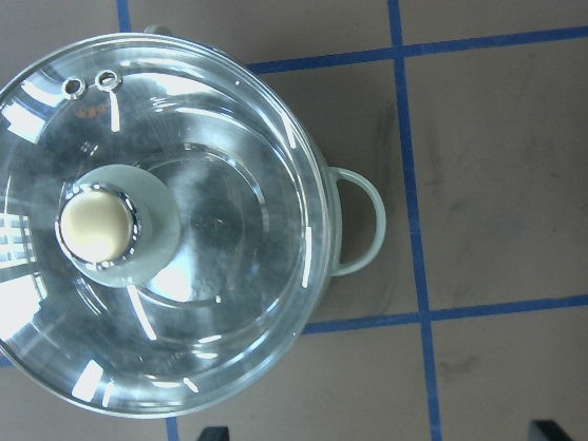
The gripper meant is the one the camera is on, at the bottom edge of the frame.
To bring the fingertips to the beige knob, the gripper must move 13.6 centimeters left, 6.6 centimeters up and 9.6 centimeters forward.
The lid lies roughly 17.5 centimeters from the fingertips.
